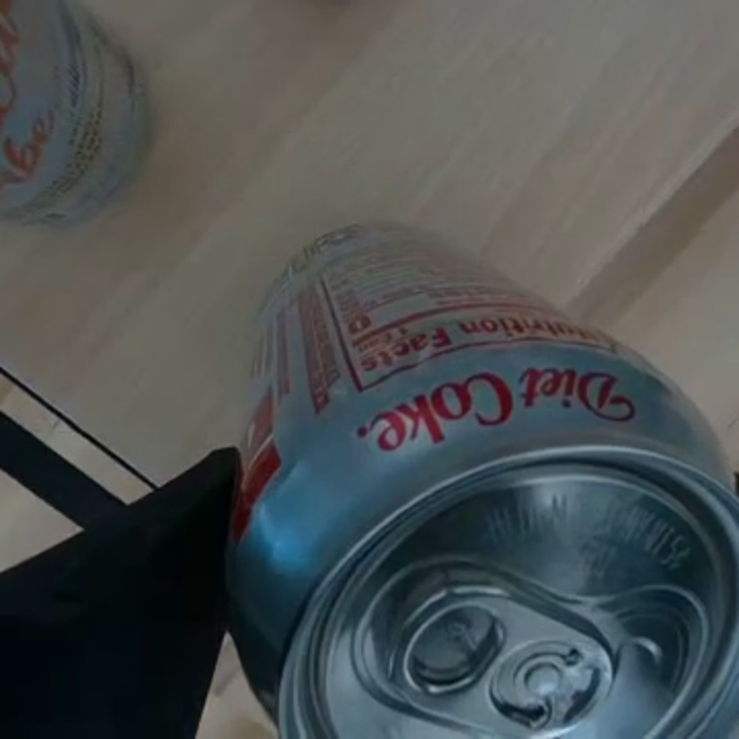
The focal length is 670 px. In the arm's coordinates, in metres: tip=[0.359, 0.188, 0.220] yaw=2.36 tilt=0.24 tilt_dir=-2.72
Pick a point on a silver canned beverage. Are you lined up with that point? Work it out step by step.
Silver canned beverage: pixel (506, 581)
Spot straight below the gripper: (478, 492)
Offset right in the image ≈ -0.005 m (measured parallel to the ground, though from here the point appears right of the landing spot)
Offset up in the image ≈ 0.004 m
Image right, in the arm's axes = (cos(yaw), sin(yaw)) = (cos(2.36), sin(2.36)) = (-0.710, 0.704)
Image up, in the arm's axes = (-sin(yaw), cos(yaw)) = (-0.704, -0.710)
Move = offset right * image right + offset up * image up = -0.005 * (-0.710, 0.704) + 0.004 * (-0.704, -0.710) = (0.001, -0.006) m
New position = tip + move = (0.359, 0.188) + (0.001, -0.006) = (0.360, 0.182) m
Distance to move = sqrt(0.001^2 + (-0.006)^2) = 0.006 m
Lined up (within 0.02 m)? 0.006 < 0.02, so yes
